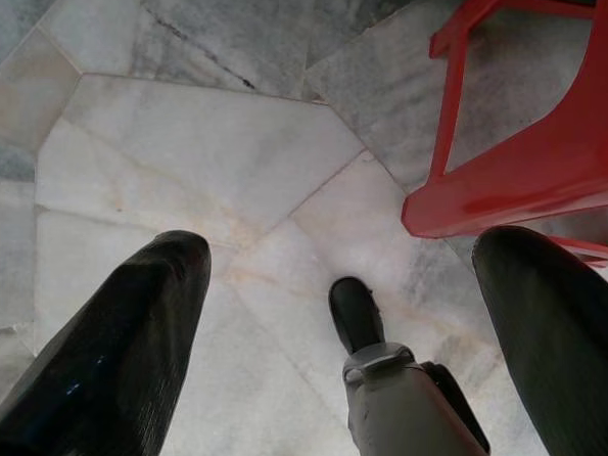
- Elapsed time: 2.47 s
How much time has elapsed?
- 2.47 s
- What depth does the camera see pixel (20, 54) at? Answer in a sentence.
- The camera depth at pixel (20, 54) is 0.701 m.
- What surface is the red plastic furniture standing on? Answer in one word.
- Floor
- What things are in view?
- Two black gripper fingers, a grey and black object with a rounded tip, a red piece of plastic furniture and a stone-tiled floor.
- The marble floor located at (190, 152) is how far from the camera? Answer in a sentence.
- Looking through the camera, the marble floor located at (190, 152) is about 0.679 m away.
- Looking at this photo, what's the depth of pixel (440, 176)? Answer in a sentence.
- In this image, the depth of pixel (440, 176) is roughly 0.534 m.
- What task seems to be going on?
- Unclear; perhaps moving over the floor
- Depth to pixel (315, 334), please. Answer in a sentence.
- Pixel (315, 334) appears at a camera distance of 0.661 m.
